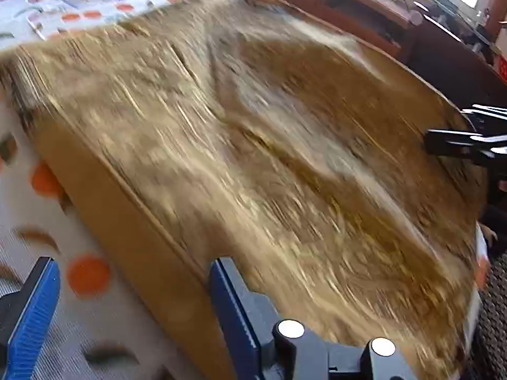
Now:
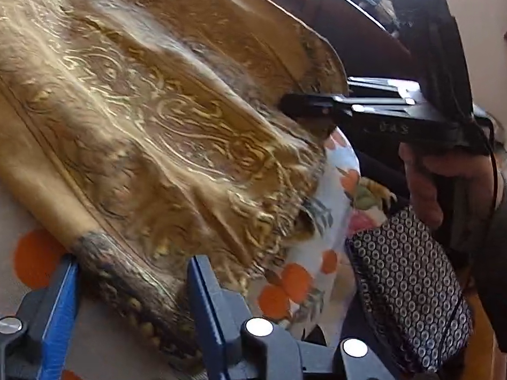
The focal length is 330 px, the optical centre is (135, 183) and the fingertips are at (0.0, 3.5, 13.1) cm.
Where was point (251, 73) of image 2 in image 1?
[409, 168]
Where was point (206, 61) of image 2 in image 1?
[371, 172]
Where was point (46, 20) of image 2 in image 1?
[205, 137]
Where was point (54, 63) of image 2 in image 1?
[242, 218]
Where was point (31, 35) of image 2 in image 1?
[203, 173]
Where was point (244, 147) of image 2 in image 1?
[421, 292]
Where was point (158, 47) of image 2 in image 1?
[331, 170]
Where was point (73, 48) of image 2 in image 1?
[246, 181]
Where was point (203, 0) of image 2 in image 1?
[348, 77]
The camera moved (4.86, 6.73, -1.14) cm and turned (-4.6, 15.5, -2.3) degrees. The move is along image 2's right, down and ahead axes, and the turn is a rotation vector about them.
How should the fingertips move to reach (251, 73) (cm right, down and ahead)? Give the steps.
Match in image 1: (409, 168)
Lens distortion: too large to triangulate
Estimated depth ≈ 21.6 cm
Right of the camera ≈ 8.3 cm
Down from the camera ≈ -7.9 cm
Offset = (right, down, depth) − fingertips = (8.3, -7.9, 21.6) − (0.0, 3.5, 13.1) = (8.3, -11.4, 8.5) cm
Between the fingers? no
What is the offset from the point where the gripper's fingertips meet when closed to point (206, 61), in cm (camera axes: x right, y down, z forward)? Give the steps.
Match in image 1: (371, 172)
Lens distortion: too large to triangulate
Estimated depth ≈ 20.7 cm
Right of the camera ≈ 4.7 cm
Down from the camera ≈ -8.2 cm
Offset = (right, down, depth) − fingertips = (4.7, -8.2, 20.7) − (0.0, 3.5, 13.1) = (4.7, -11.7, 7.6) cm
Between the fingers? no
